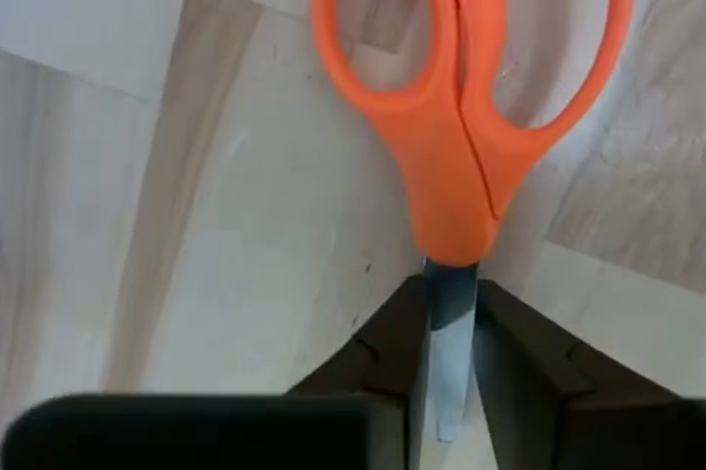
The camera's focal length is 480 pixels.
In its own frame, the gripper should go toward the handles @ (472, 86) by 0.0 centimeters to the right and 4.8 centimeters up.
